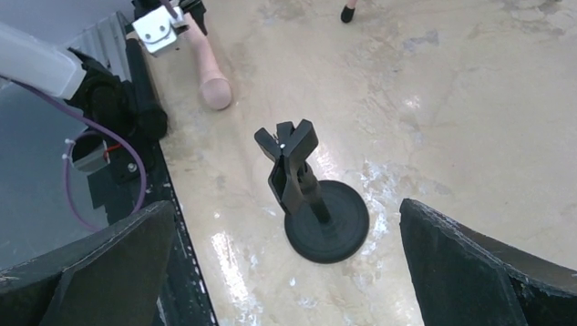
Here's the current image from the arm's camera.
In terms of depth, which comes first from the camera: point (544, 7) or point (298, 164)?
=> Point (298, 164).
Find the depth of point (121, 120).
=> 60.8cm.
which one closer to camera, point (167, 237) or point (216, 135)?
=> Point (167, 237).
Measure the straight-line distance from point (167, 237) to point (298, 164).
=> 19.7cm.
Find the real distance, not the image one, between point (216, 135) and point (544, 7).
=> 52.6cm.
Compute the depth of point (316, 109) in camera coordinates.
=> 59.7cm.
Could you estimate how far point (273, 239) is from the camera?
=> 53.0cm.
